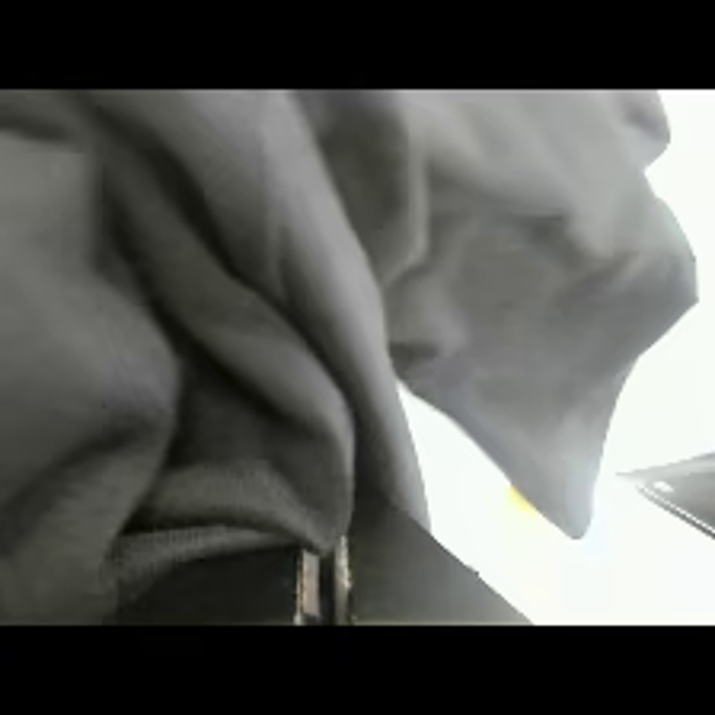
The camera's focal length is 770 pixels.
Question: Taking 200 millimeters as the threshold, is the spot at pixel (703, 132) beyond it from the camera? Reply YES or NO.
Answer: YES

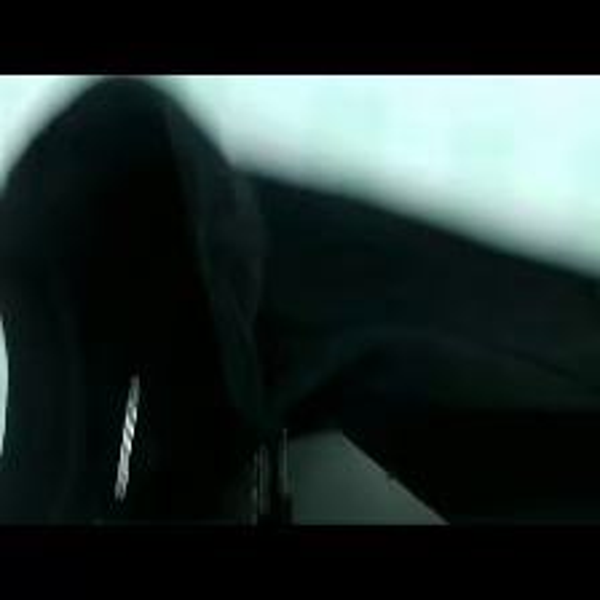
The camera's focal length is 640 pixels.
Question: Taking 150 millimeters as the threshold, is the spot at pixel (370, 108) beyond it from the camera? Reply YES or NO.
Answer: YES

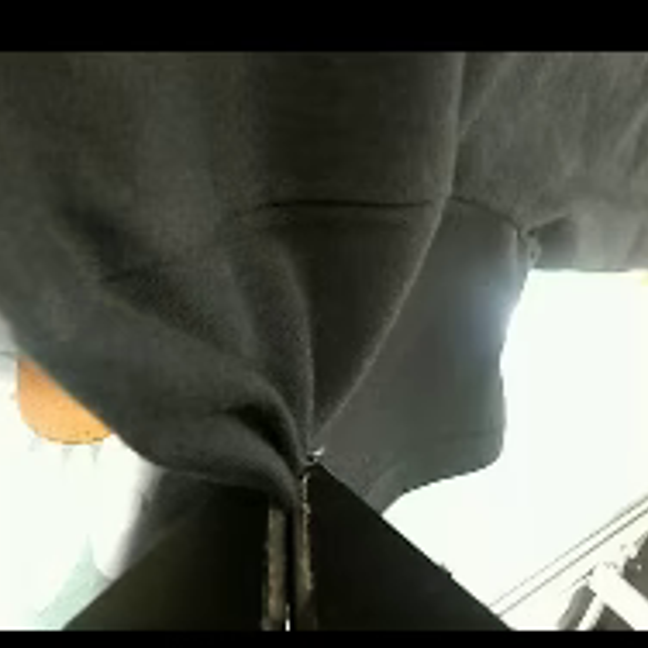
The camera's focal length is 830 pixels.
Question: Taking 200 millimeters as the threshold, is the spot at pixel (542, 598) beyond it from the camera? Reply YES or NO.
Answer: YES

